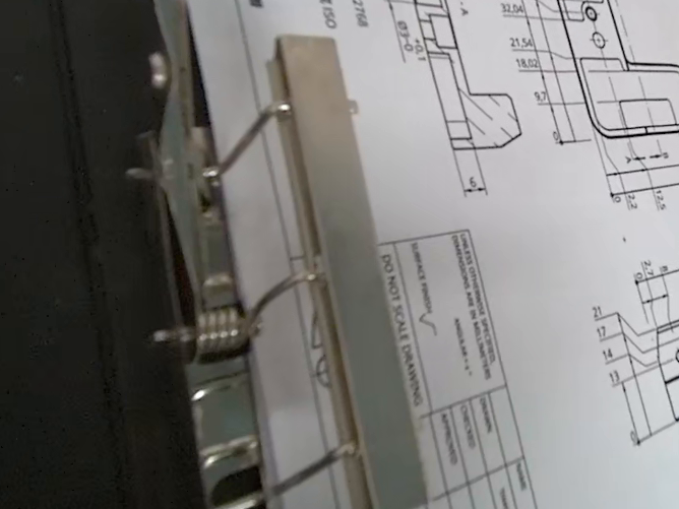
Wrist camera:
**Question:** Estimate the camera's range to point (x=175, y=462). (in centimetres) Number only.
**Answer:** 11.3

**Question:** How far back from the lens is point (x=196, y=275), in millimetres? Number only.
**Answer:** 119

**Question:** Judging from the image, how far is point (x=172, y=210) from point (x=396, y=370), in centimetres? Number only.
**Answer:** 4.4

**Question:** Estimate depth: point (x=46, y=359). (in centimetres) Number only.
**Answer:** 11.0

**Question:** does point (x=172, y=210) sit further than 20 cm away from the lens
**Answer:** No.

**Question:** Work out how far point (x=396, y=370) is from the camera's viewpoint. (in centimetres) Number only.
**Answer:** 12.1

